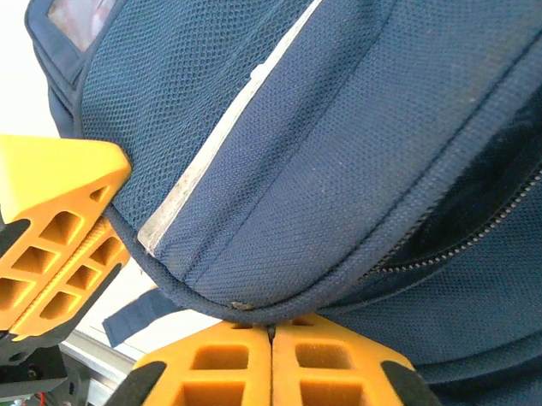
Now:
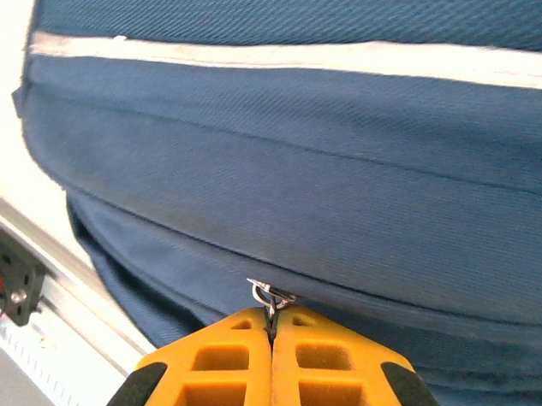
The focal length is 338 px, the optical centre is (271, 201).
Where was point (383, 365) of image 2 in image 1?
on the gripper
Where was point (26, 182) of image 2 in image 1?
hidden
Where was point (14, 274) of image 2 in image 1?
[59, 388]
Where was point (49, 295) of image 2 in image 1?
[95, 400]
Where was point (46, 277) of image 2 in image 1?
[91, 381]
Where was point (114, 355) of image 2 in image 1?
out of view
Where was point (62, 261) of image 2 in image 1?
[107, 360]
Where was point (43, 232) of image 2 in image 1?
[84, 335]
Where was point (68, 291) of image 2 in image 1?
hidden
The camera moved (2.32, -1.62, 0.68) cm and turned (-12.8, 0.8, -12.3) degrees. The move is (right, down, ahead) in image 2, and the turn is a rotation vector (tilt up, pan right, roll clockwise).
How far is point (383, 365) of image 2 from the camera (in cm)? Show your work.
Match in image 1: it moves with the camera, so can't triangulate
Estimated depth ≈ 6.2 cm
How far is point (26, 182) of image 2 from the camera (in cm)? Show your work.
Match in image 1: hidden, so can't triangulate
Estimated depth ≈ 31.7 cm
